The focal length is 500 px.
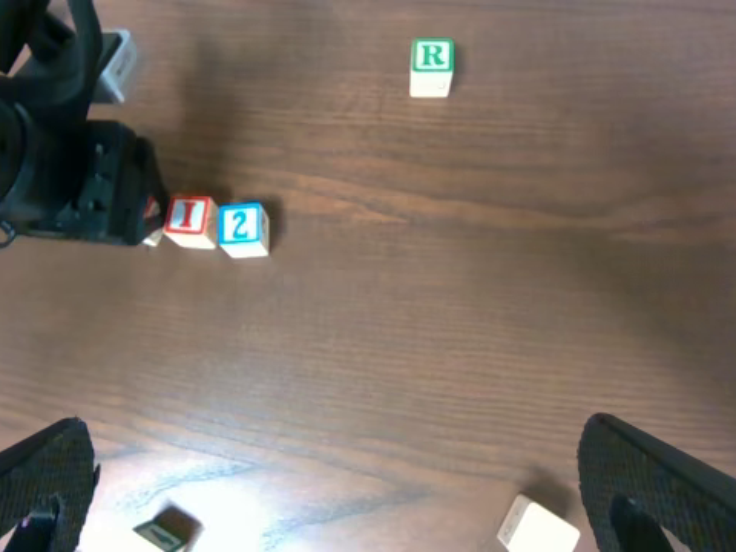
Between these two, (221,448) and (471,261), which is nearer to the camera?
(221,448)

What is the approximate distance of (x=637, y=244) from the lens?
0.358m

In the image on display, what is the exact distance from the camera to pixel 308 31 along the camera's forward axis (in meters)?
0.416

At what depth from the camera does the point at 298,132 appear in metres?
0.391

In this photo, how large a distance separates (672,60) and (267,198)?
1.073 ft

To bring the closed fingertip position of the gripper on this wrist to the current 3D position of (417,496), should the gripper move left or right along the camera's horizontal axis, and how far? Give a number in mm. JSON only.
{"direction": "right", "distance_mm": 39}

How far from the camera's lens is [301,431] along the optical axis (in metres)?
0.332

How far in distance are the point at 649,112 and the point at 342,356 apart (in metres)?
0.291

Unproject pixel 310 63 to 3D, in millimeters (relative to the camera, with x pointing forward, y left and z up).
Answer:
(407, 48, 176)

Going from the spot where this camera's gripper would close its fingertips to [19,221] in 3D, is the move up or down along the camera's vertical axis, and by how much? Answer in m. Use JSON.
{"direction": "up", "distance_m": 0.064}

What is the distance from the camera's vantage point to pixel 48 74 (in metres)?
0.252

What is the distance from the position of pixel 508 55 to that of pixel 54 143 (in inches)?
13.13

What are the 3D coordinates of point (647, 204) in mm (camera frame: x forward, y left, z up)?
(366, -197, 50)

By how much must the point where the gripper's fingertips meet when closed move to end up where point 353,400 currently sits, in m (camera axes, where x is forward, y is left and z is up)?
(0.241, 0.002, -0.050)

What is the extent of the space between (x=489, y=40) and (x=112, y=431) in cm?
41.3

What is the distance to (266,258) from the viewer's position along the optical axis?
0.364 metres

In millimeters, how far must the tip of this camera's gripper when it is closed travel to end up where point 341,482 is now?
249

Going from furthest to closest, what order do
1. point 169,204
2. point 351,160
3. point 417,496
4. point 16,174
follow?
point 351,160 > point 169,204 > point 417,496 > point 16,174

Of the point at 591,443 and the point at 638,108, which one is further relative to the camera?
the point at 638,108

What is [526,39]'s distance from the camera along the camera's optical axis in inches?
15.98

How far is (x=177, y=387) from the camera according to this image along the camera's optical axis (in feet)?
1.119

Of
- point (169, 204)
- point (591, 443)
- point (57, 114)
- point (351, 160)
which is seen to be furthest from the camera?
point (351, 160)

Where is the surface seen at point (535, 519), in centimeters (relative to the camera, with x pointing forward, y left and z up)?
(28.7, -9.4, -13.7)

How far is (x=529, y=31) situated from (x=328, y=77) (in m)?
0.165

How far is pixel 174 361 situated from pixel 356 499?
0.157 meters

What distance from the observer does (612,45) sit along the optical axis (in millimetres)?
401

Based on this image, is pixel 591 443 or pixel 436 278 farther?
pixel 436 278
